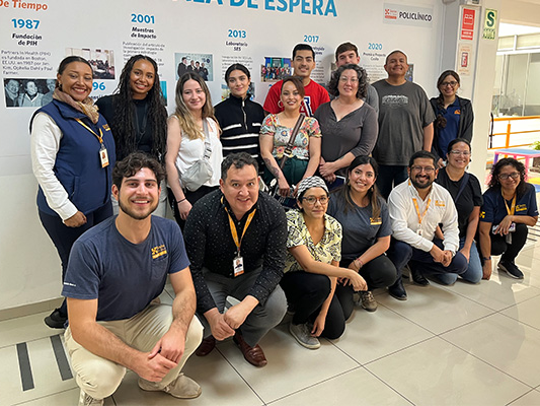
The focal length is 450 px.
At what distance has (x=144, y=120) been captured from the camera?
285 cm

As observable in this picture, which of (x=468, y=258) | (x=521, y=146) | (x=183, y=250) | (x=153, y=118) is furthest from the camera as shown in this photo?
(x=521, y=146)

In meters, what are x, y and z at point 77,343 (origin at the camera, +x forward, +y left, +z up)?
(2.00, 0.84, -0.61)

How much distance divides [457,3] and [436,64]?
631 mm

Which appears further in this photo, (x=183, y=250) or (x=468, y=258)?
(x=468, y=258)

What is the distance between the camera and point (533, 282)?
3.65 m

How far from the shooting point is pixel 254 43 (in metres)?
3.72

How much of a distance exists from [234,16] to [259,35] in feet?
0.84

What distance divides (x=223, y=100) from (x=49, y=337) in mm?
1973

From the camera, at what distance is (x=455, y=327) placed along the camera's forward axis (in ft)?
9.65

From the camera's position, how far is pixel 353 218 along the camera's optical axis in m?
2.98

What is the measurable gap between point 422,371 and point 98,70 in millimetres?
2818

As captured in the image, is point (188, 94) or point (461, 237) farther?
point (461, 237)

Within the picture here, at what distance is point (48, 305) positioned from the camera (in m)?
3.24

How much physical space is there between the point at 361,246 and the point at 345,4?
7.80 feet

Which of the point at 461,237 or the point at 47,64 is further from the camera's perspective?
the point at 461,237

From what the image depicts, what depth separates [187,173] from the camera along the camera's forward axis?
2925 mm

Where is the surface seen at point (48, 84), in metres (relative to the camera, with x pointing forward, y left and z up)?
(3.01, 1.46, 0.78)

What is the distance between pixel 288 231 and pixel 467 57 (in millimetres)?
3520

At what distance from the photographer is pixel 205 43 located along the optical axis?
3497 millimetres

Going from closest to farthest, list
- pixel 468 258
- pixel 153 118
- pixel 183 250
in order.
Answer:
pixel 183 250 → pixel 153 118 → pixel 468 258

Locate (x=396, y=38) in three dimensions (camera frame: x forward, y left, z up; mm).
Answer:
(4522, -1273, 1654)

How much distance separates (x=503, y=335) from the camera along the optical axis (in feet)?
9.30
